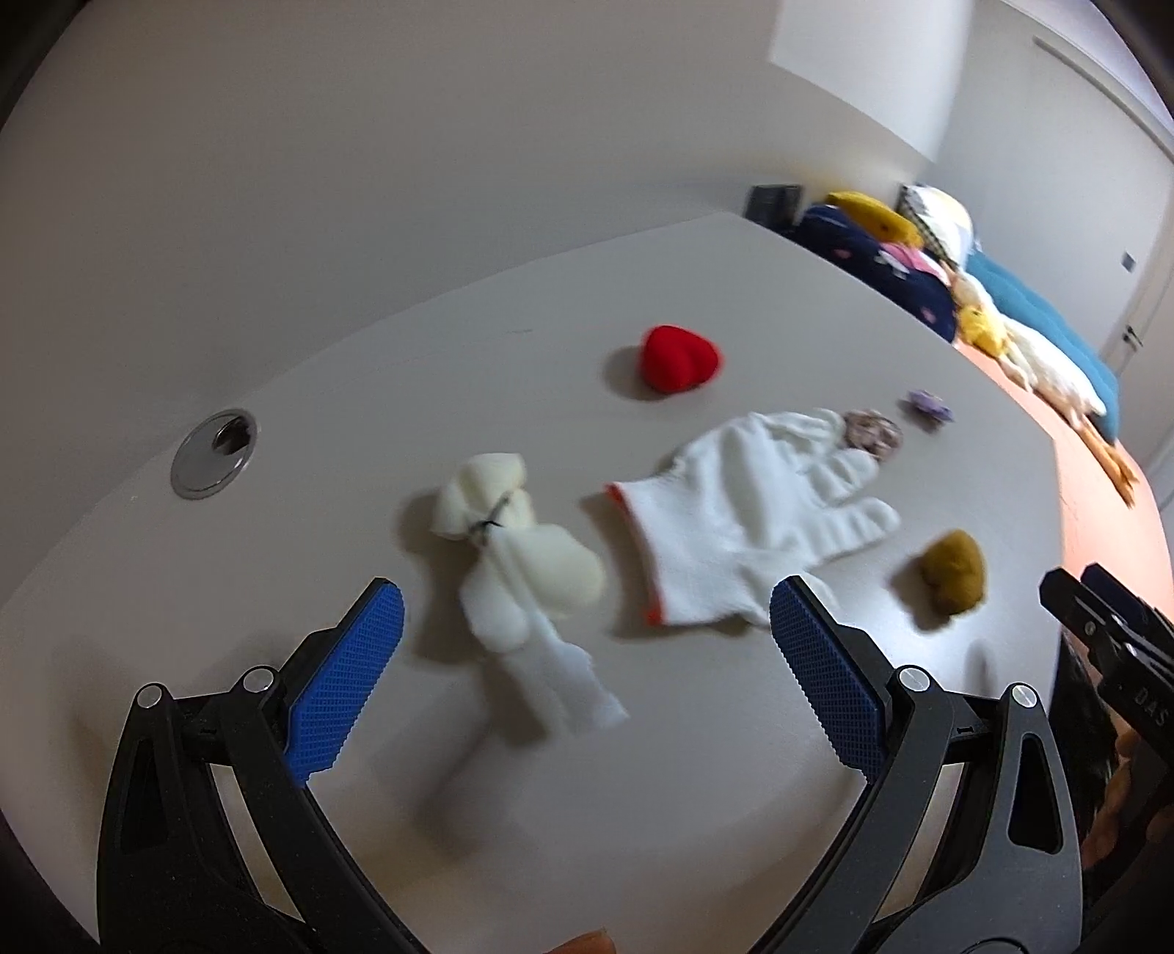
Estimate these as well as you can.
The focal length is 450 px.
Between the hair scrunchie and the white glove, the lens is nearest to the white glove.
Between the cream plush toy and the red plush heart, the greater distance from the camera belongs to the red plush heart.
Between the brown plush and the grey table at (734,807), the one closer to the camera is the grey table.
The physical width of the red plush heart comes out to 4.6 cm.
